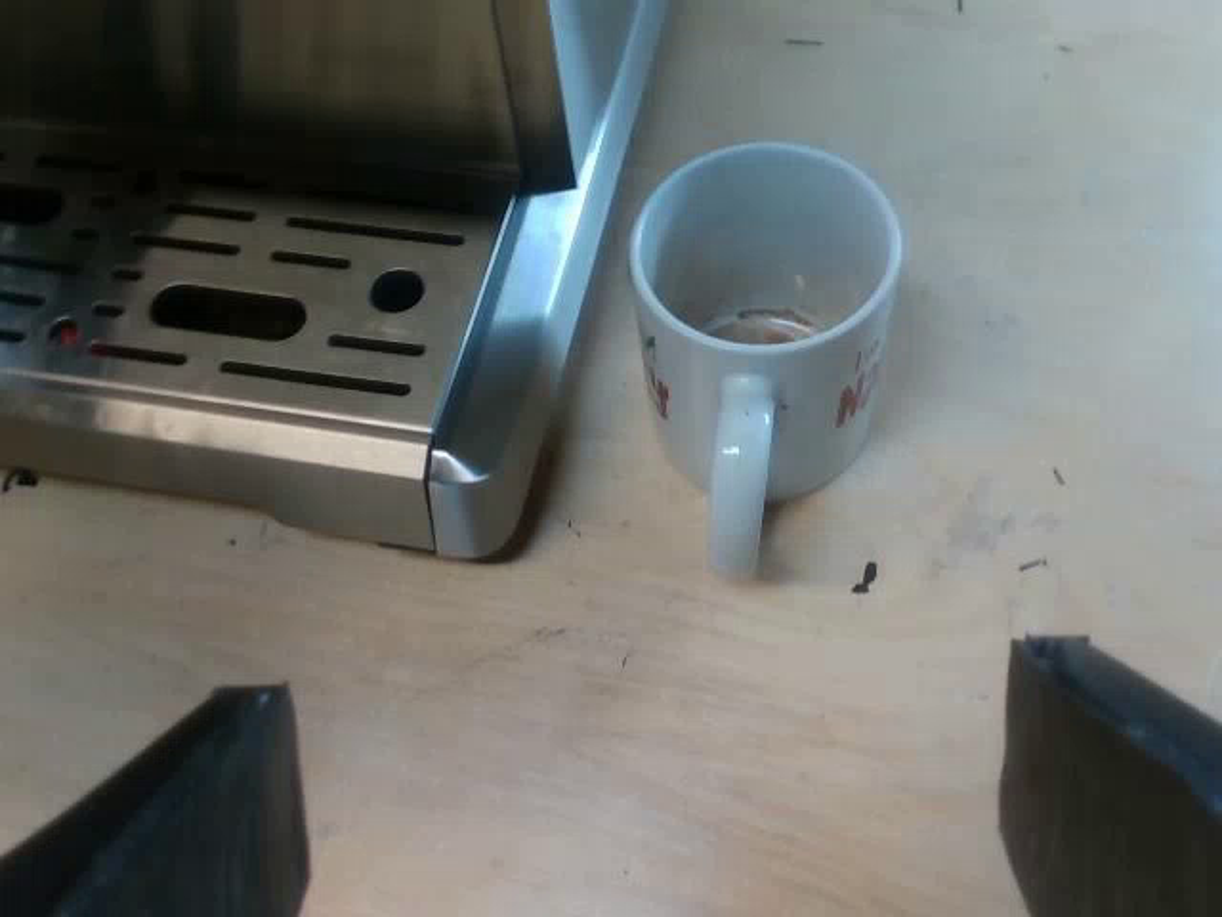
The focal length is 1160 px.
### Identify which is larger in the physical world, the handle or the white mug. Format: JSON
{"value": "white mug"}

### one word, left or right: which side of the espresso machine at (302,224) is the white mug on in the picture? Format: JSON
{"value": "right"}

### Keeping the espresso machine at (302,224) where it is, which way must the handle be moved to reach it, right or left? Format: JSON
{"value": "left"}

